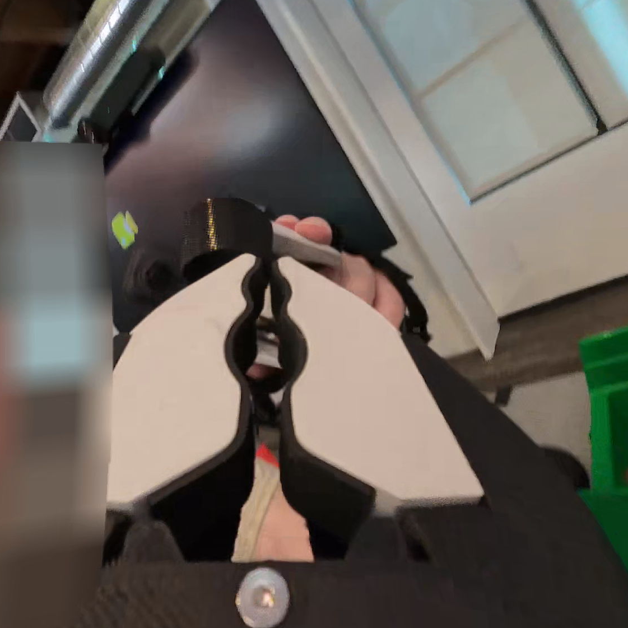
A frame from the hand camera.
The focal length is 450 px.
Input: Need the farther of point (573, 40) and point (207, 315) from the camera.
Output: Point (573, 40)
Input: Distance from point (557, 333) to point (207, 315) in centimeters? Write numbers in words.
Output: Two hundred sixty-six centimetres
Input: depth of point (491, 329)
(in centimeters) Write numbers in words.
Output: Two hundred seventy-seven centimetres
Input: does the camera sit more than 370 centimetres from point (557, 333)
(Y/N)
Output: N
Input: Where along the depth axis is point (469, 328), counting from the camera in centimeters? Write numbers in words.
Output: Two hundred fifty-nine centimetres
